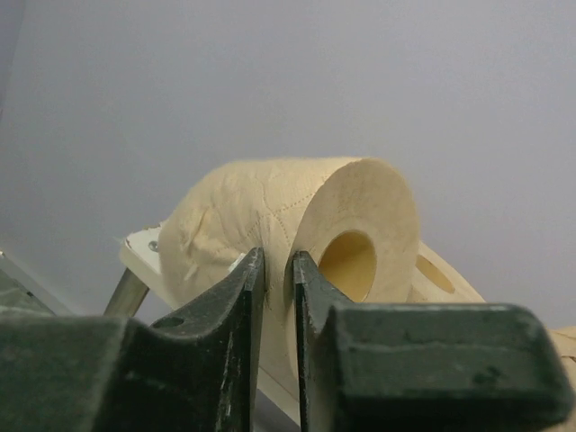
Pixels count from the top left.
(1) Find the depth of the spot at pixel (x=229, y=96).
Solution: 41.0 centimeters
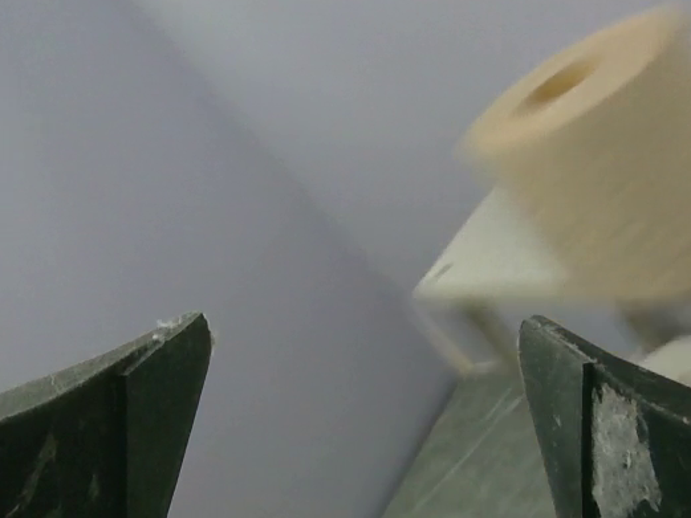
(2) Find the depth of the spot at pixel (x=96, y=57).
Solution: 65.3 centimeters
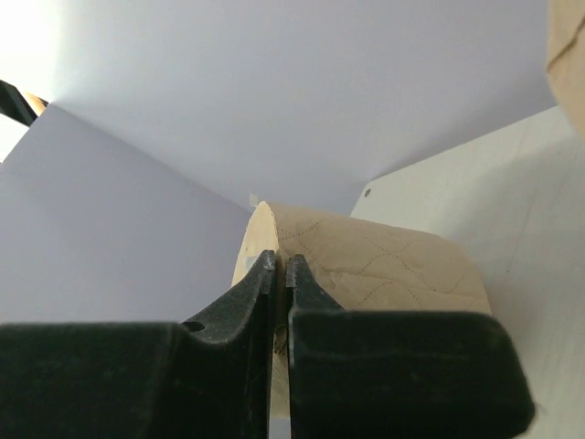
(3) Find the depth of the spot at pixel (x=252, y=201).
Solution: 67.0 centimeters
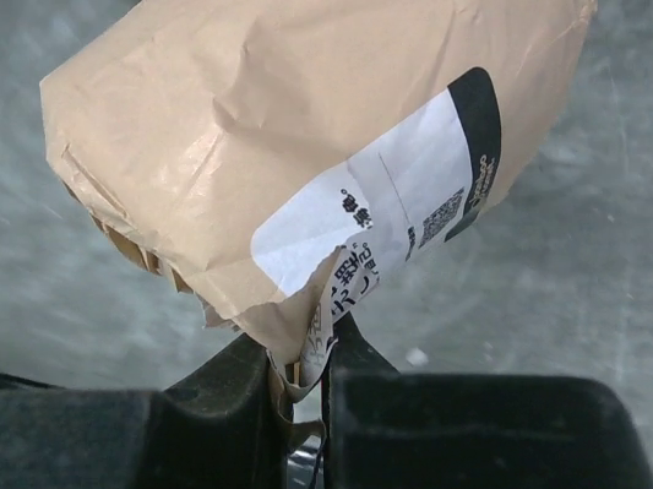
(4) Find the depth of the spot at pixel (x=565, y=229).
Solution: 28.2 centimeters
